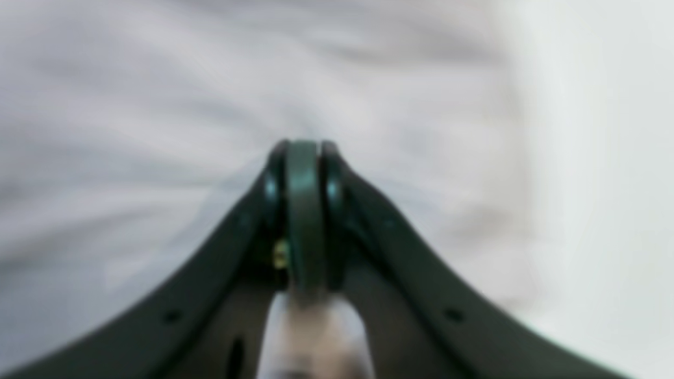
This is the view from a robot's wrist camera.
How far is the surface at (464, 92) from me, looking through this camera?
127 mm
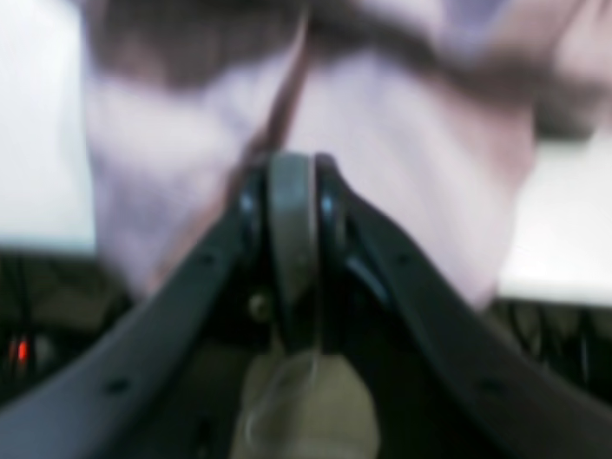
How far is the surface at (443, 291) from me, looking through this camera?
75 mm
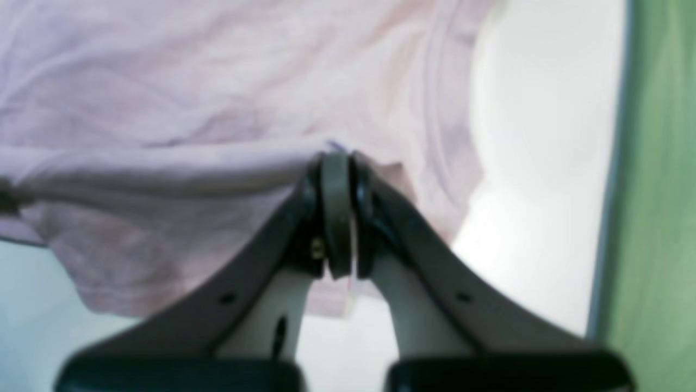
How far is the surface at (129, 85) from me, looking through this camera?
177 mm
